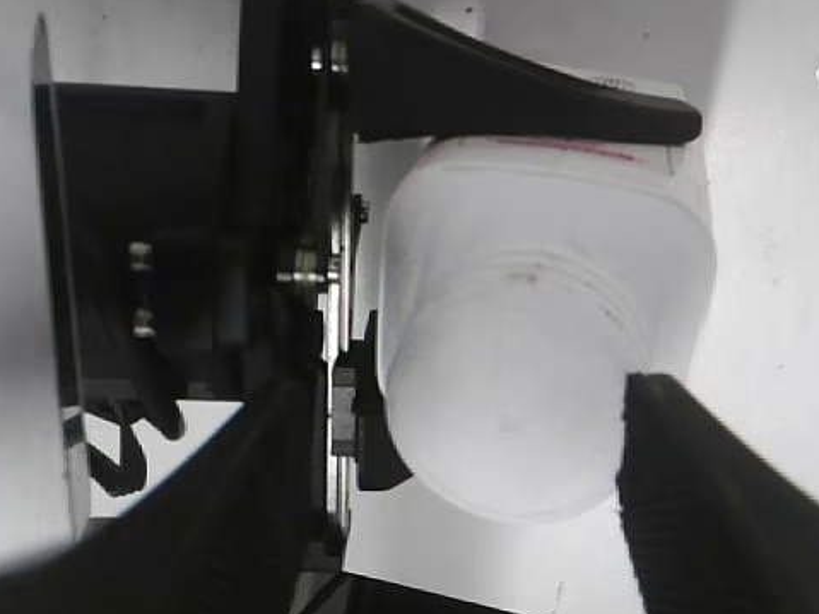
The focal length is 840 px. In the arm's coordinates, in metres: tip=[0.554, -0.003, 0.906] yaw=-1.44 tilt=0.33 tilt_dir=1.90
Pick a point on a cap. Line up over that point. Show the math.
Cap: pixel (515, 416)
Going straight down, the gripper lands at: (472, 430)
Error right in the picture ≈ 0.005 m
Error up in the picture ≈ 0.003 m
Picture right, in the arm's axes = (cos(yaw), sin(yaw)) = (cos(-1.44), sin(-1.44)) = (0.130, -0.991)
Picture up, in the arm's axes = (-sin(yaw), cos(yaw)) = (0.991, 0.130)
Move = error right × picture right + error up × picture up = 0.005 × (0.130, -0.991) + 0.003 × (0.991, 0.130) = (0.004, -0.005) m
Goal = tip + move = (0.554, -0.003) + (0.004, -0.005) = (0.558, -0.008) m
Length of the move = √(0.004² + (-0.005)²) = 0.006 m
Lined up before the move (within 0.02 m)? 0.006 < 0.02, so yes
